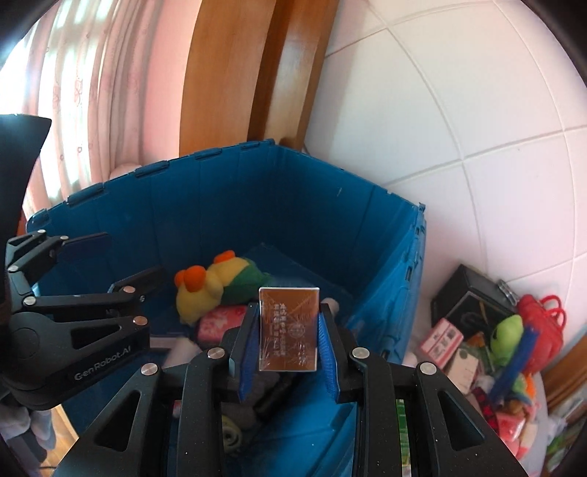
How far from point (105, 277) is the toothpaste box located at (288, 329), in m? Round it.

~0.35 meters

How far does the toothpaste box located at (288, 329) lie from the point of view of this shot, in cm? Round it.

~11 centimeters

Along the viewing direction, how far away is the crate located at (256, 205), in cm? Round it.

~57 centimeters

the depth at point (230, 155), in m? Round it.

~0.42 meters

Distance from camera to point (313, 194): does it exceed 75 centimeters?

no

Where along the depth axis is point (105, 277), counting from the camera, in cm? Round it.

~28 centimeters

